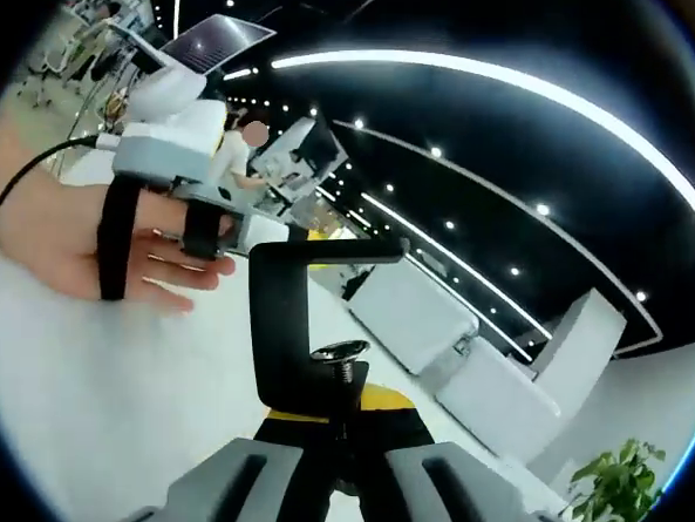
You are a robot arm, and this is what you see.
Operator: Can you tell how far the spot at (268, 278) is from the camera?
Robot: 3.2 inches
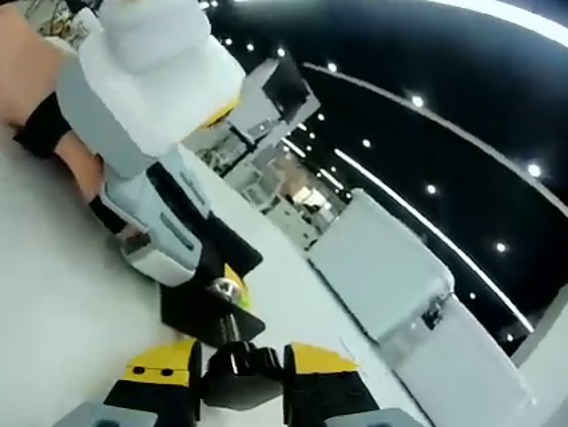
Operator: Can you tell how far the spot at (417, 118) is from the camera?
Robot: 138.6 inches
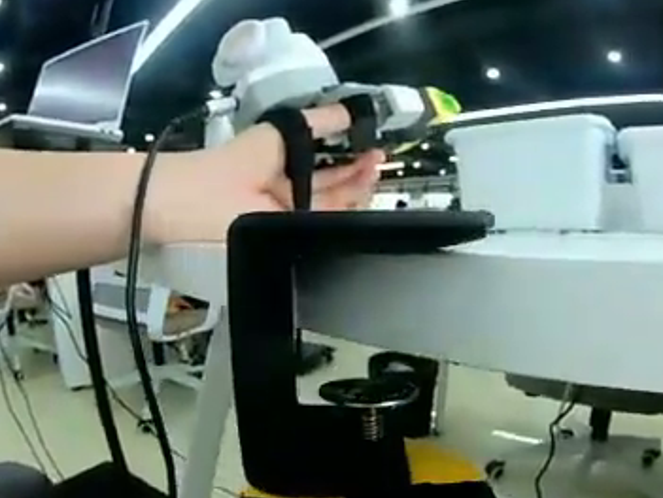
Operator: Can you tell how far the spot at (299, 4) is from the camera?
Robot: 127.1 inches
